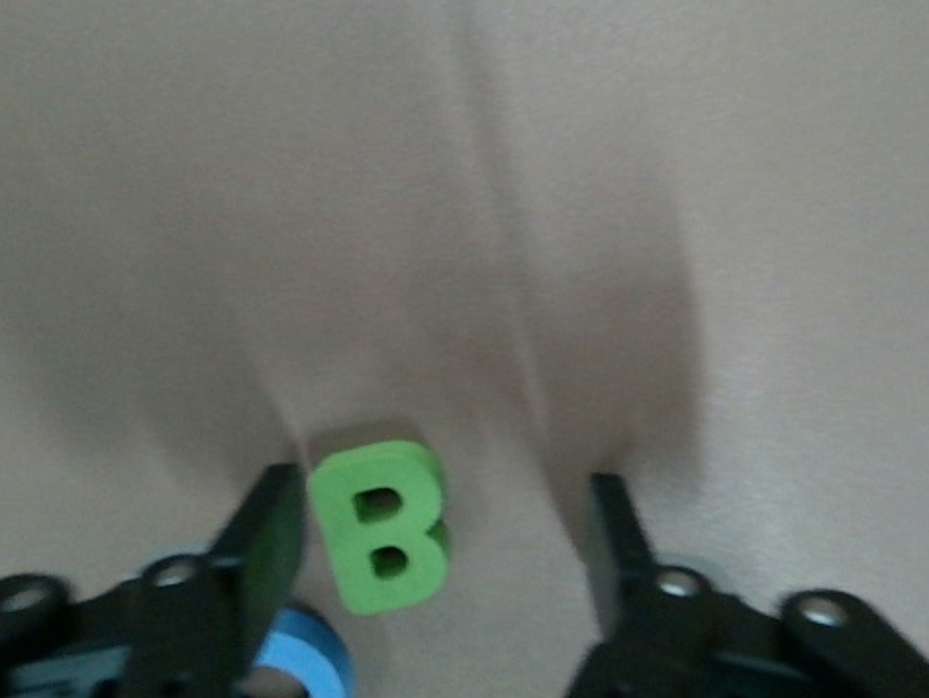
A grasp on the green letter requires a jaw opening of about 23 millimeters.
The camera sees the green letter at a depth of 152 millimeters.
